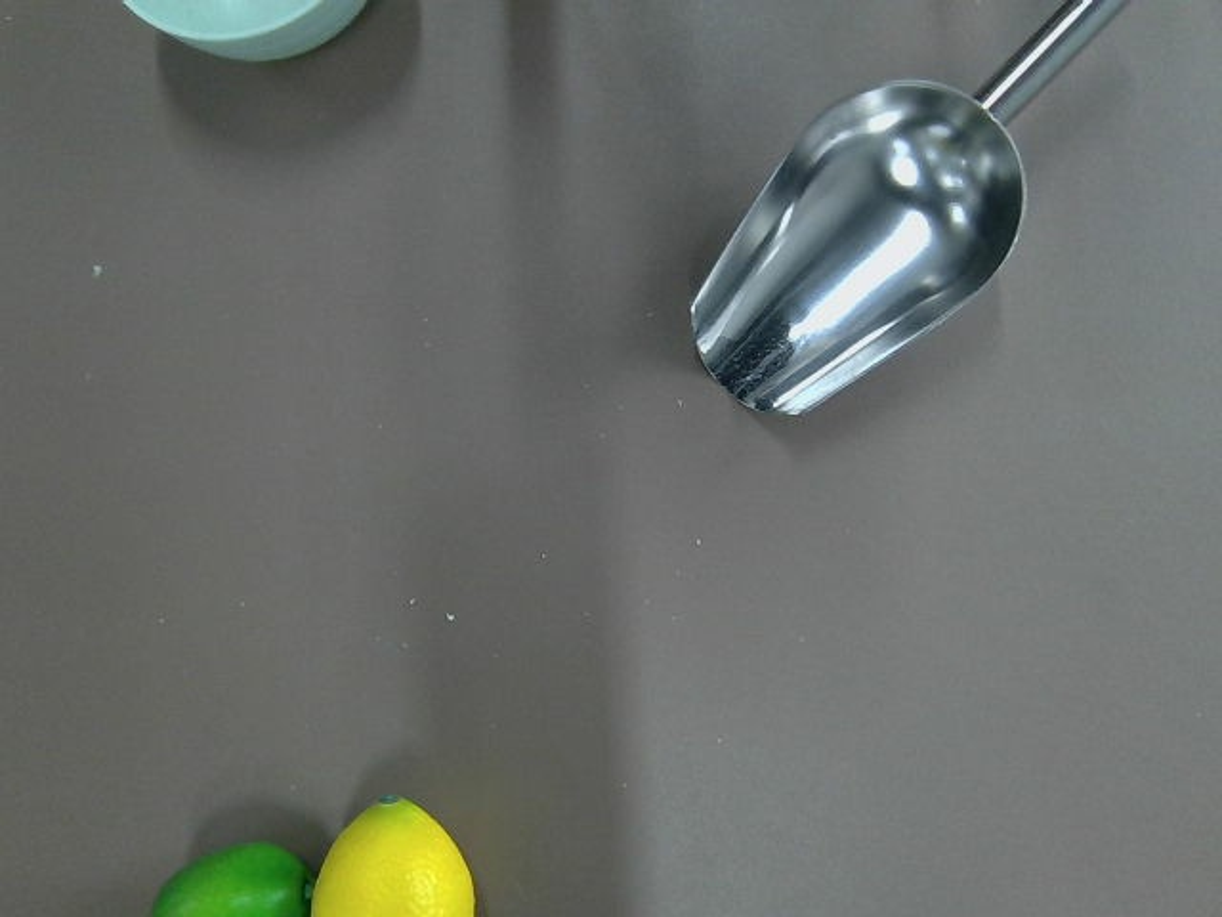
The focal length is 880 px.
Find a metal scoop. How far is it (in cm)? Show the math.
Position in the image: (860, 247)
Opposite edges: (824, 114), (1006, 259)
Apparent size = √((1006 − 824)² + (259 − 114)²) = 233 px
Physical size ≈ 9.5 cm
Distance = focal length × physical size / apparent size = 880 × 9.5 / 233 = 35.9 cm
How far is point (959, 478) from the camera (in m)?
0.383
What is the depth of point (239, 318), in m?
0.427
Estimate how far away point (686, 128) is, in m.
0.410
